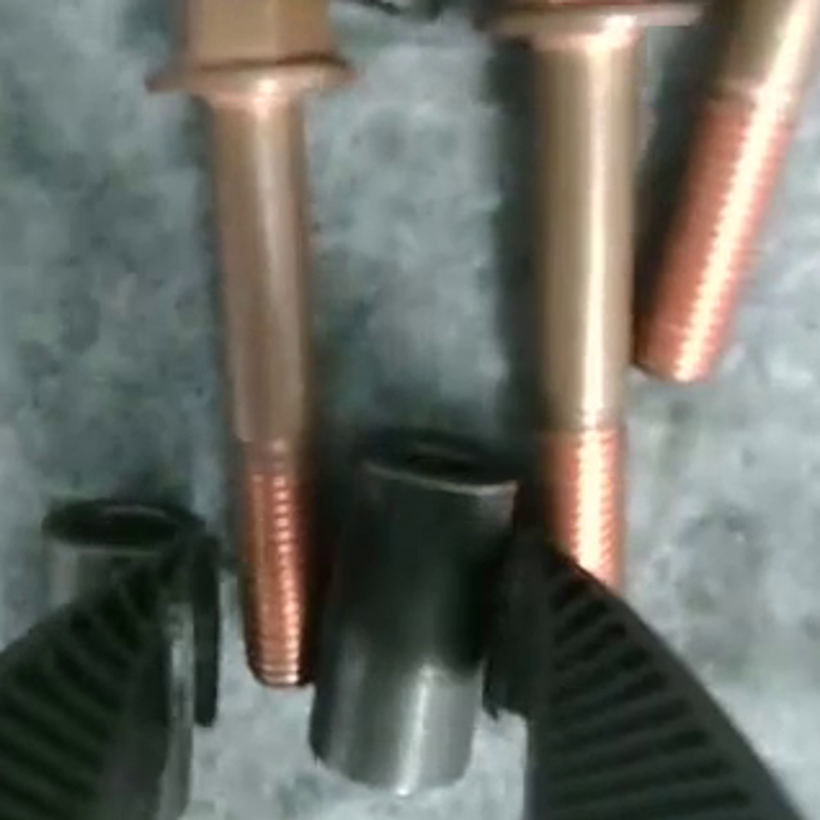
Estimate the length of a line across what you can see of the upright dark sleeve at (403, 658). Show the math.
Real size: about 3.7 cm
Edge pixels: (385, 790), (435, 432)
Size in the image = sqrt((435 - 385)^2 + (790 - 432)^2) = 361 px
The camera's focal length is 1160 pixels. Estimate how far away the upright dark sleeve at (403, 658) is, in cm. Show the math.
Depth = focal length * real size / size in the image = 1160 * 3.7 / 361 = 11.9 cm
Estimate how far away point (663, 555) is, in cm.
12.4
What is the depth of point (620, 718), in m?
0.095
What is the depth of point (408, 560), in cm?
11.4
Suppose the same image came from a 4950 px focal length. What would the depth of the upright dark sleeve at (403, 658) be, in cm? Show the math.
Depth = focal length * real size / size in the image = 4950 * 3.7 / 361 = 50.7 cm
